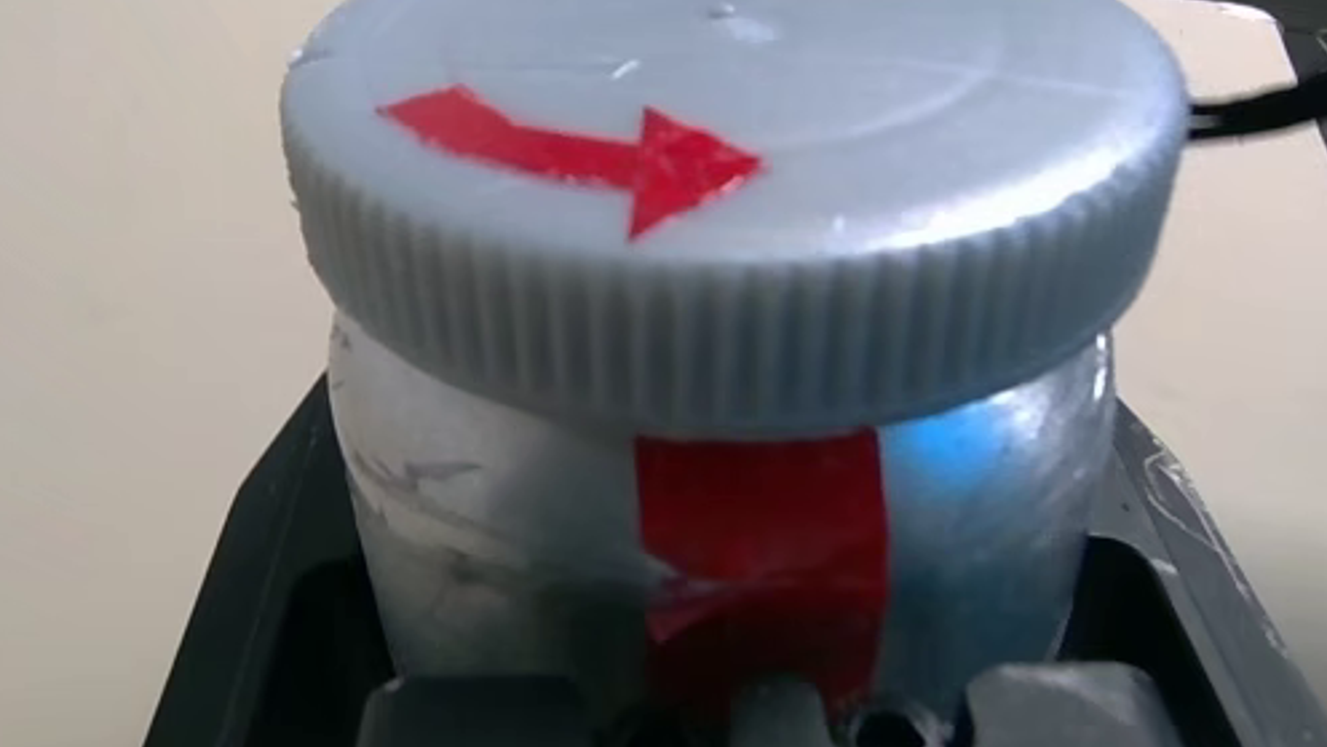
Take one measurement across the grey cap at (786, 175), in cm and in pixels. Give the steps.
Physical size ≈ 5.4 cm
Endpoints: (292, 175), (1173, 175)
Apparent size = 1173 − 292 = 881 px
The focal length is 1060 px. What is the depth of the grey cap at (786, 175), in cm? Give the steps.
Depth = focal length × physical size ÷ apparent size = 1060 × 5.4 ÷ 881 = 6.5 cm
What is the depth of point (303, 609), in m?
0.078
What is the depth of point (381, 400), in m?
0.072
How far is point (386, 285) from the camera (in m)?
0.062
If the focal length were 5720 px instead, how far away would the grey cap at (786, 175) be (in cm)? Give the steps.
Depth = focal length × physical size ÷ apparent size = 5720 × 5.4 ÷ 881 = 35.1 cm
